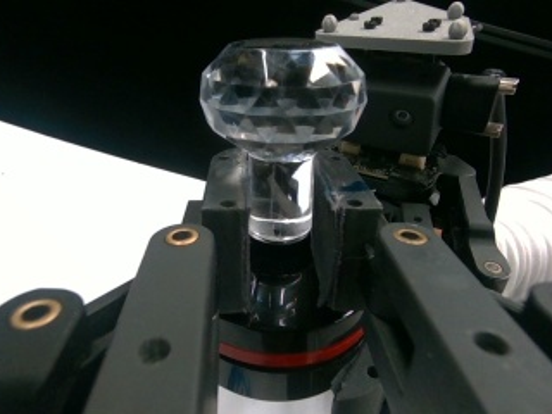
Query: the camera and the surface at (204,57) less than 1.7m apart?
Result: yes
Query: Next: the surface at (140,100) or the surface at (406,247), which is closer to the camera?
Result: the surface at (406,247)
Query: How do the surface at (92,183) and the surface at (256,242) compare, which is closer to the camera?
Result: the surface at (256,242)
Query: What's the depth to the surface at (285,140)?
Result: 0.082m
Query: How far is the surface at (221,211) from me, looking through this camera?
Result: 0.079m
